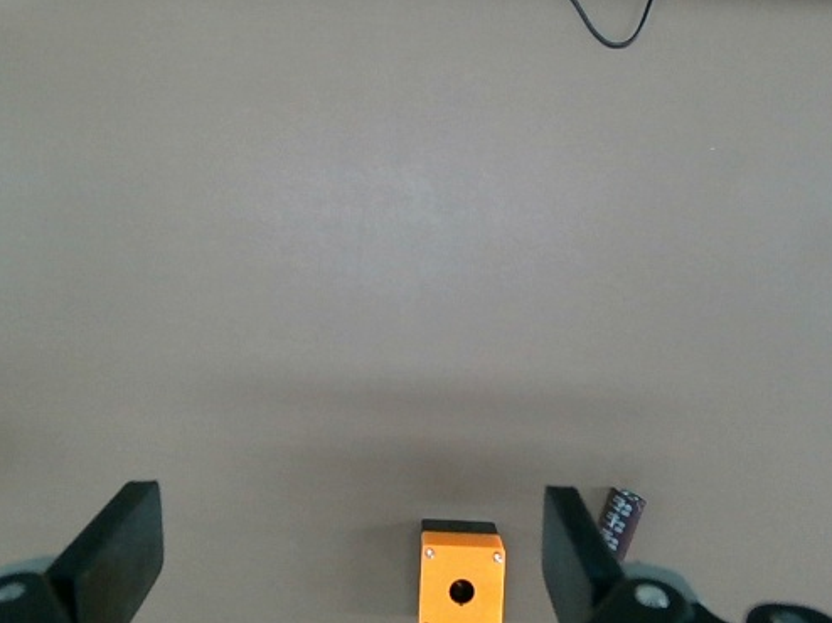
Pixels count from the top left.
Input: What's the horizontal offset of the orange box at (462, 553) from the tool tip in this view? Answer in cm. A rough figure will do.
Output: 7 cm right
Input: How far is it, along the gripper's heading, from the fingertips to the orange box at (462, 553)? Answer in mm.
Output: 370 mm
